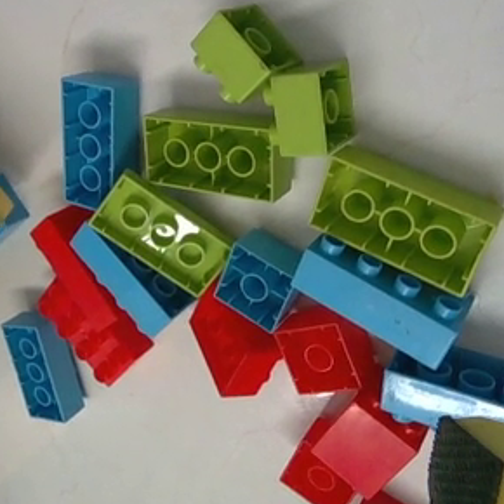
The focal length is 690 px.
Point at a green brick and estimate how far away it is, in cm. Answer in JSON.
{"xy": [388, 209], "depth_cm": 25.6}
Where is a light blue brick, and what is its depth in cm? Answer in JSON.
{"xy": [473, 383], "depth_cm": 26.4}
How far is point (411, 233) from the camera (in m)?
0.25
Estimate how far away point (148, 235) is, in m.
0.32
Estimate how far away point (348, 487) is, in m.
0.30
